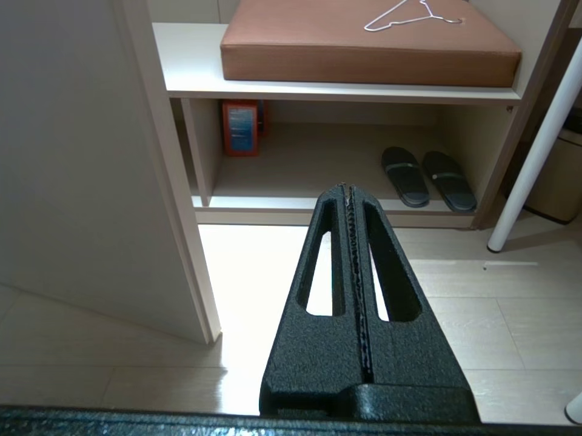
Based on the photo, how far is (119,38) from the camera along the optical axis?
43.8cm

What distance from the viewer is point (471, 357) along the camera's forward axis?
0.843 metres

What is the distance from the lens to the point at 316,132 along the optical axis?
4.536 ft

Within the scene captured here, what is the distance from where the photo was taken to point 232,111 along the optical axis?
3.921ft

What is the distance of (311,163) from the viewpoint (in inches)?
50.14

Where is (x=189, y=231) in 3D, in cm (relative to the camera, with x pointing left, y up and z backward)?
(17.1, -2.2, -66.8)

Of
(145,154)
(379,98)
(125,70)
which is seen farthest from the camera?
(379,98)

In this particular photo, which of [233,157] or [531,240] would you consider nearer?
[531,240]

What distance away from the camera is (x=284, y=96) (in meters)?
0.884

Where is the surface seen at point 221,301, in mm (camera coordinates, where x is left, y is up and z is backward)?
(171, -205, -971)

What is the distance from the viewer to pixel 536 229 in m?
1.123

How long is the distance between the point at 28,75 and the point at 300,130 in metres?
0.959

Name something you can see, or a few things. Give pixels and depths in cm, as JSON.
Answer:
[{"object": "slippers", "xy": [448, 179], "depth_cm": 115.8}]

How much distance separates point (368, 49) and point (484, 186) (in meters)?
0.494

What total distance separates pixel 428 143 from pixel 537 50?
0.533m

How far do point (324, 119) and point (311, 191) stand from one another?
0.380 metres

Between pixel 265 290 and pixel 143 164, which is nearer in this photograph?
pixel 143 164

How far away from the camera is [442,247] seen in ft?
3.545
